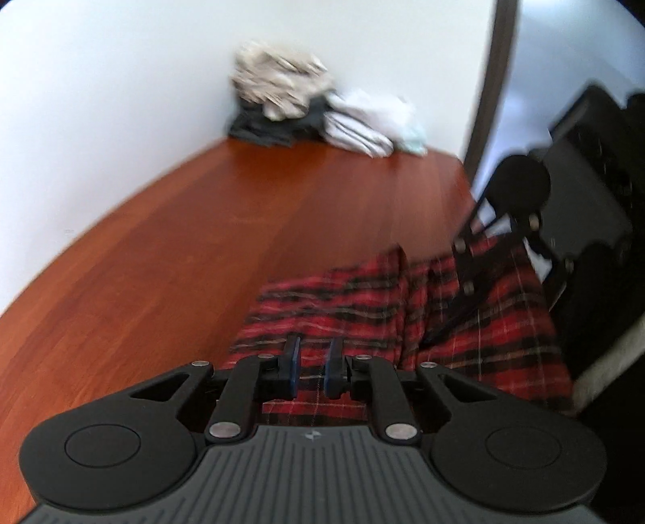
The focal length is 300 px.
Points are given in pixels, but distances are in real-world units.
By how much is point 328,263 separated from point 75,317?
0.346 metres

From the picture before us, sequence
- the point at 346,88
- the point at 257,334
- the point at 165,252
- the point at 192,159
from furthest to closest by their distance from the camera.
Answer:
1. the point at 346,88
2. the point at 192,159
3. the point at 165,252
4. the point at 257,334

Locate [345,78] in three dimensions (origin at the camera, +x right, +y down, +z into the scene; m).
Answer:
(0.081, -0.618, 0.842)

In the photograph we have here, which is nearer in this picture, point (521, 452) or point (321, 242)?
point (521, 452)

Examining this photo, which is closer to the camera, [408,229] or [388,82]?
[408,229]

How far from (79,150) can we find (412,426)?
555 millimetres

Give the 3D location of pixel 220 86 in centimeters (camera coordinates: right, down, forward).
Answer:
(-26.7, -49.4, 67.6)

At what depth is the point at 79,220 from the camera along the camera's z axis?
392 millimetres

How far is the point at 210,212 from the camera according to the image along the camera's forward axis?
488mm

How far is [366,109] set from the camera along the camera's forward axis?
741 mm

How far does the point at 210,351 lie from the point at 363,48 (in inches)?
37.26

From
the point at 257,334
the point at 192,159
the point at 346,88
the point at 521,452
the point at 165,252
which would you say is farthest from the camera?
the point at 346,88

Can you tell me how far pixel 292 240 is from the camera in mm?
442

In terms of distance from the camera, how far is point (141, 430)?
0.176ft

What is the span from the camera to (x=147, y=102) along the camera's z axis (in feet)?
1.530

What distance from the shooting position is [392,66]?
0.785m

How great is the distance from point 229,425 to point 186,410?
0.050ft

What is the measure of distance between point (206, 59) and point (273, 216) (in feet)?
1.598

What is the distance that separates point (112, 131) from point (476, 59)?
100.4cm

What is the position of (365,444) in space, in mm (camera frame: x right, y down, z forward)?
(9, 36, 56)

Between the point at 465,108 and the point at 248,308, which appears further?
the point at 465,108

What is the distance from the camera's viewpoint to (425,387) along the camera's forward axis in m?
0.084

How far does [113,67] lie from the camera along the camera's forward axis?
0.348m
